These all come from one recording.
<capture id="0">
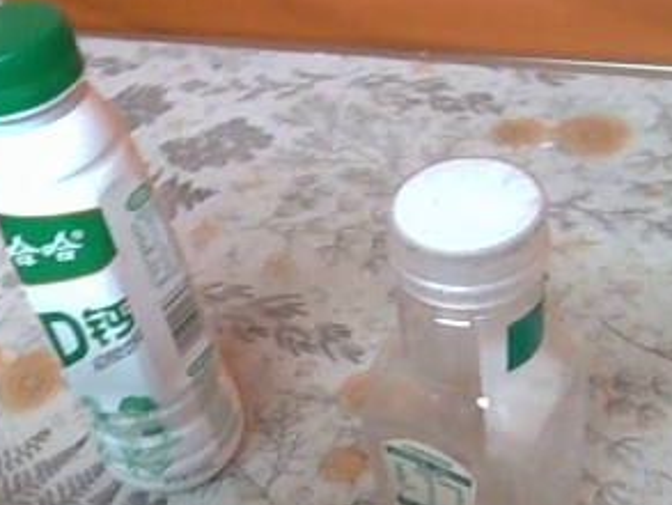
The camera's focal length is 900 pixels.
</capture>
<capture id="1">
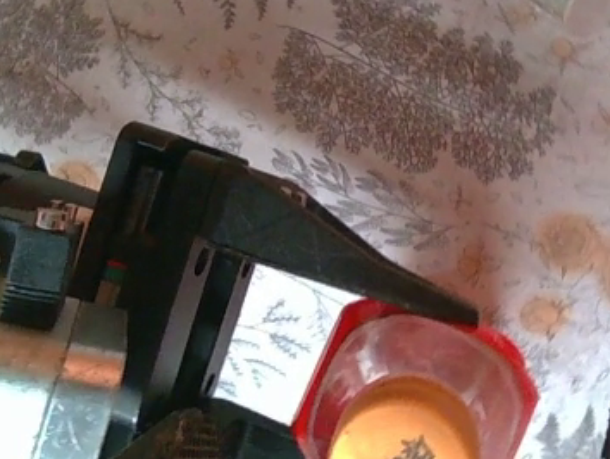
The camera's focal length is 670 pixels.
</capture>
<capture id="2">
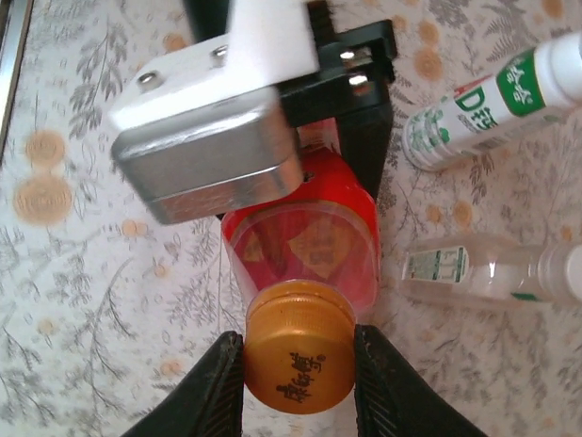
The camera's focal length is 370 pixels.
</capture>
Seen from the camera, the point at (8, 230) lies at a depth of 11 inches.
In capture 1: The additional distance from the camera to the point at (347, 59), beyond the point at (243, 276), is 5 inches.
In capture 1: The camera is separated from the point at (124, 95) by 16 inches.
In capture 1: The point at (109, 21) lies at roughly 16 inches from the camera.
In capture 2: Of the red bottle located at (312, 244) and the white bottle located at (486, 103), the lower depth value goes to the red bottle.
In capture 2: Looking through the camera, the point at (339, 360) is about 4 inches away.
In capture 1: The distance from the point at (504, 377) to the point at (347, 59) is 9 inches.
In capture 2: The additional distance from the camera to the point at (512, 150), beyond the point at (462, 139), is 5 inches.
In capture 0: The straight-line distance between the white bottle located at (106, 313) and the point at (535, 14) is 16 inches.
